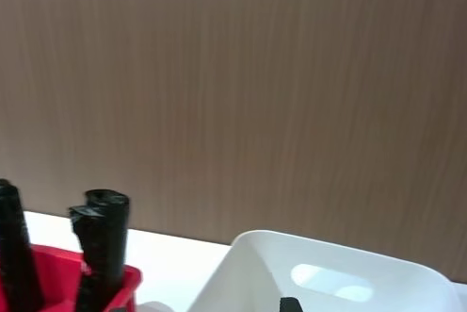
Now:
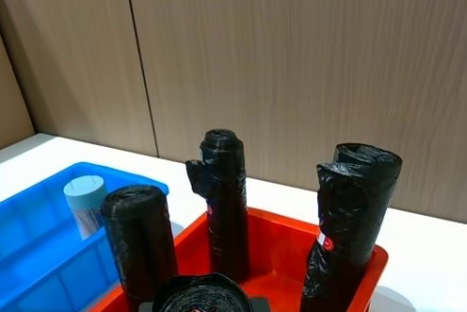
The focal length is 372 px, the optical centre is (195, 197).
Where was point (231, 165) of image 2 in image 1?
[7, 209]
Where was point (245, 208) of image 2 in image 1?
[28, 246]
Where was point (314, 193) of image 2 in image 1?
hidden
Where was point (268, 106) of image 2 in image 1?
[72, 152]
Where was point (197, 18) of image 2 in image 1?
[0, 72]
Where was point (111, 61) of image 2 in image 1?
out of view
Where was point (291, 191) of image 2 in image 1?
hidden
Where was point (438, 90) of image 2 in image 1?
[192, 144]
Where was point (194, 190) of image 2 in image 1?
out of view
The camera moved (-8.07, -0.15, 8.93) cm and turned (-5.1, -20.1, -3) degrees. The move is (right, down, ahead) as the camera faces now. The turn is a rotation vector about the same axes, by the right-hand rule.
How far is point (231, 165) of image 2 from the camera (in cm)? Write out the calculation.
In image 1: (7, 209)
Lens distortion: small
With the camera's turn undone = (7, 209) rotated by (5.1, 20.1, 3) degrees = (152, 170)
Parallax in x = 152 − 231 = -79 px
Pixels from centre = 152 − 195 = -43 px
Depth = (focal length × move right − pixels from centre × move ahead) ÷ parallax = (372 × (-8.07) − (-43) × 8.93) ÷ (-79) = (-3002.04 − (-383.99)) ÷ (-79) = -2618.05 ÷ (-79) = 33.1 cm
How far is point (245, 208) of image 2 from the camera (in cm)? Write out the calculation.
In image 1: (28, 246)
Lens distortion: small
With the camera's turn undone = (28, 246) rotated by (5.1, 20.1, 3) degrees = (168, 205)
Parallax in x = 168 − 245 = -77 px
Pixels from centre = 168 − 195 = -27 px
Depth = (focal length × move right − pixels from centre × move ahead) ÷ parallax = (372 × (-8.07) − (-27) × 8.93) ÷ (-77) = (-3002.04 − (-241.11)) ÷ (-77) = -2760.93 ÷ (-77) = 35.9 cm
